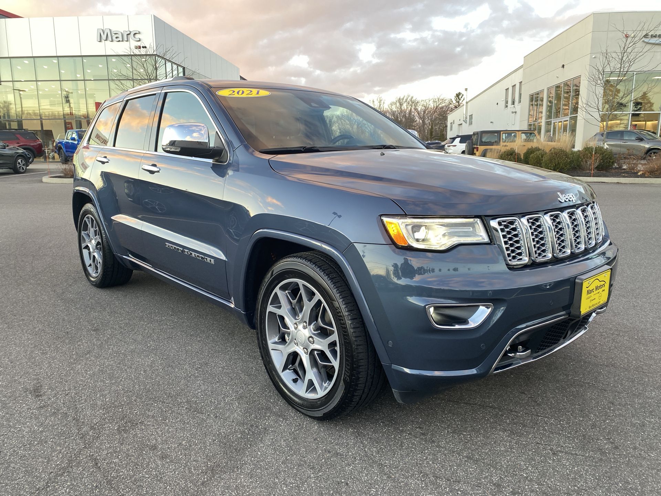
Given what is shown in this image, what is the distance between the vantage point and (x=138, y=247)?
12.6 feet

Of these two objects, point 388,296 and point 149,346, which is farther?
point 149,346

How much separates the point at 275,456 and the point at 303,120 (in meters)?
2.16

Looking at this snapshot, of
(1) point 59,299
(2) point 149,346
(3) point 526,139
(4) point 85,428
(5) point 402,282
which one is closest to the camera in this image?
(5) point 402,282

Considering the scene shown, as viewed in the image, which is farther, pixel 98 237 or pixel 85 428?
pixel 98 237

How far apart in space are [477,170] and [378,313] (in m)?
1.02

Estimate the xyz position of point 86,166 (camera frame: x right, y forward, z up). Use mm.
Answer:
(-2343, 4648, 785)

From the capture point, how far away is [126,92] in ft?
14.3

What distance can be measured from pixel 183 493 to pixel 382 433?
3.20 ft

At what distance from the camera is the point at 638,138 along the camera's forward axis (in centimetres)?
2081

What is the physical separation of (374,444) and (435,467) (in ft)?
1.05

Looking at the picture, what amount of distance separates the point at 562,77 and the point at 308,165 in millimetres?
34586

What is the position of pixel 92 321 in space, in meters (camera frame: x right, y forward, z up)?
(-1.96, 3.98, -0.61)

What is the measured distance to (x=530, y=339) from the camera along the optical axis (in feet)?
7.24

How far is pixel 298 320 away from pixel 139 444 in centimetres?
98

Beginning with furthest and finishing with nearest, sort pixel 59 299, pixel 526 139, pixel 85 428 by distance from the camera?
pixel 526 139, pixel 59 299, pixel 85 428

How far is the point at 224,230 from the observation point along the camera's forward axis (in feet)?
9.38

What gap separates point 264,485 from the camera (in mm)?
2076

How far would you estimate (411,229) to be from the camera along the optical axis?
2072 millimetres

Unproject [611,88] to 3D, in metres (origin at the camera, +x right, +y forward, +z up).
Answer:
(15.20, 26.14, 8.60)

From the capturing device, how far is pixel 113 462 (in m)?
2.23

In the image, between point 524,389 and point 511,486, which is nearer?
point 511,486

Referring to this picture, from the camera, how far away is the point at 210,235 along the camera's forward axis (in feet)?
9.81
